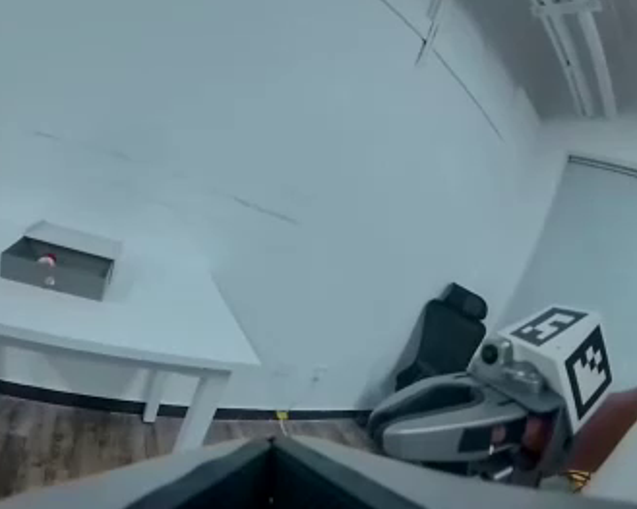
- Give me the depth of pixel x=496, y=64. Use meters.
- 1.54 metres.
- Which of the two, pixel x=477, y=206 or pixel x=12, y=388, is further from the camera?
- Pixel x=477, y=206.
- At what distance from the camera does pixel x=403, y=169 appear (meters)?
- 1.36 metres.
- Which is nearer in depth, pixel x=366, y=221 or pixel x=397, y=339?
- Pixel x=366, y=221.
